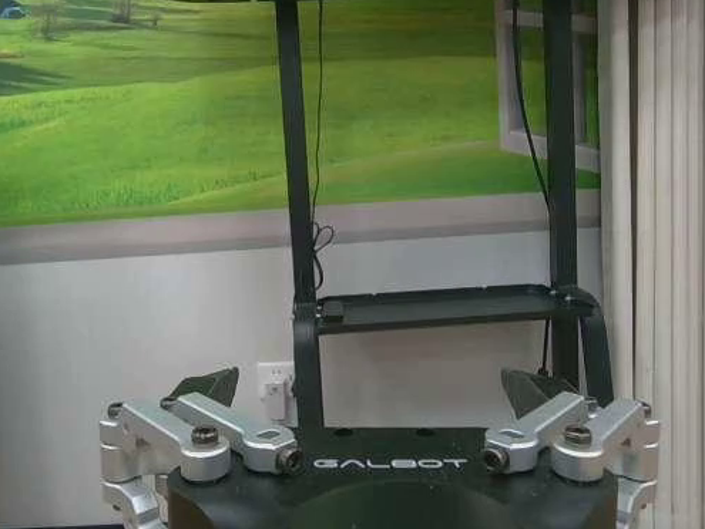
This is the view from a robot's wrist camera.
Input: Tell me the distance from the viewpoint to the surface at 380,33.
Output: 1162 mm
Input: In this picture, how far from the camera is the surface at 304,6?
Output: 1146 mm
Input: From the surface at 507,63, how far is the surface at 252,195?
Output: 612 mm
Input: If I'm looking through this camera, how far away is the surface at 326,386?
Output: 1264 mm
